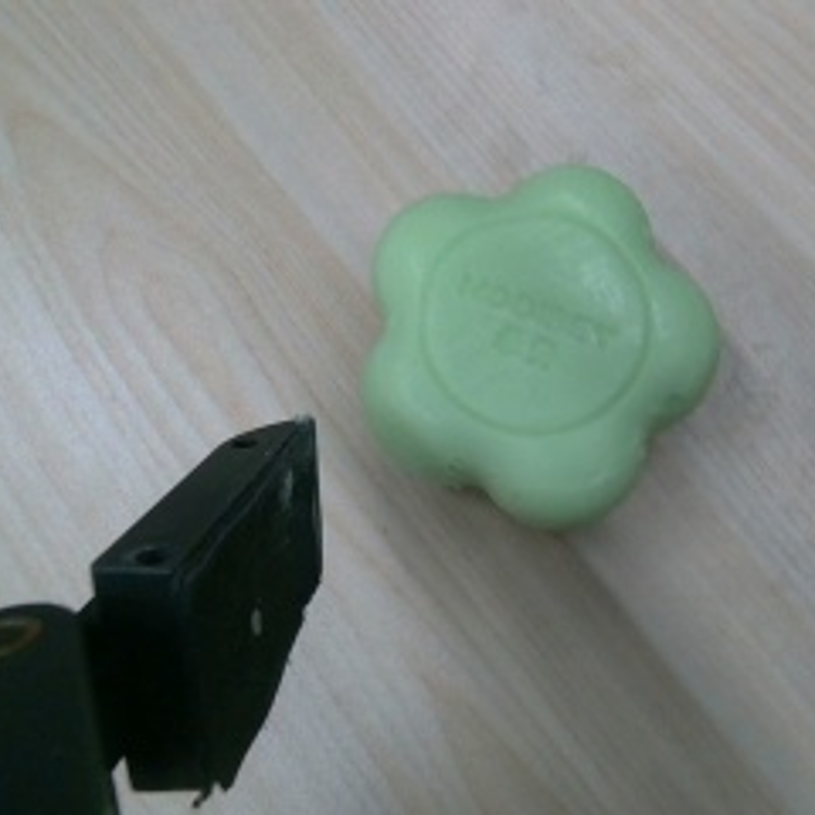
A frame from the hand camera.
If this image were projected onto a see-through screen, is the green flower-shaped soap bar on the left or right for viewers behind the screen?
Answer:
left
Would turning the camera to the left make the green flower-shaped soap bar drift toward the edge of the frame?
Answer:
yes
